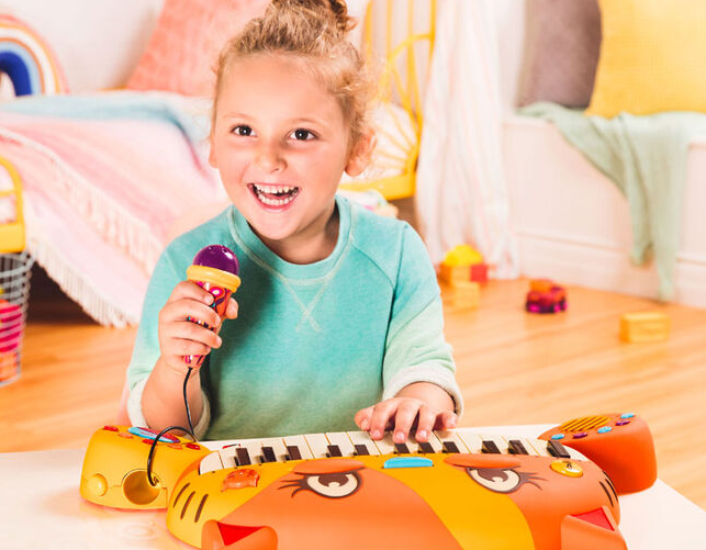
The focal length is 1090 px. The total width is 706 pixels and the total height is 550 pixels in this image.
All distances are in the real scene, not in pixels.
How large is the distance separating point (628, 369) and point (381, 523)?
1949 millimetres

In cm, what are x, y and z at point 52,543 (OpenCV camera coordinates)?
(-18, 16, 67)

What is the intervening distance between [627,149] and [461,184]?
22.8 inches

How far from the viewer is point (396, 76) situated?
362 centimetres

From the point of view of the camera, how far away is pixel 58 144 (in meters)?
2.76

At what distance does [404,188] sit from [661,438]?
5.28 feet

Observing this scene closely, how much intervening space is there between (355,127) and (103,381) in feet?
4.62

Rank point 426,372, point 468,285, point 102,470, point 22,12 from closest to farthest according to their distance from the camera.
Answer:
point 102,470 < point 426,372 < point 468,285 < point 22,12

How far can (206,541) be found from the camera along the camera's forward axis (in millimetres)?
641

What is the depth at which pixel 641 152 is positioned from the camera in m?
3.06

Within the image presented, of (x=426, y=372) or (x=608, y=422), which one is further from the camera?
(x=426, y=372)

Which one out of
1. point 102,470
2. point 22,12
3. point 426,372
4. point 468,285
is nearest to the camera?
point 102,470

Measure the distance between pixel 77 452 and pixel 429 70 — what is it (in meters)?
2.88

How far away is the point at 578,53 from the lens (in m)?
3.42

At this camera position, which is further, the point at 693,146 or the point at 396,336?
the point at 693,146

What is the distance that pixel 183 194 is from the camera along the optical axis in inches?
112

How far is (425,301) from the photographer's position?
1119 millimetres

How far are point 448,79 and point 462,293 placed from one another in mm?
801

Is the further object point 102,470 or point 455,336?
point 455,336

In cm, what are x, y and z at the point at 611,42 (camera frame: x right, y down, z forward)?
(77, -69, 323)

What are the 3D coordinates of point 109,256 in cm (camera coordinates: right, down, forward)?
(-61, -5, 275)

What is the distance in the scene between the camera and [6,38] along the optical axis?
3529mm

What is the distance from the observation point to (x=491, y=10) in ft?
11.2
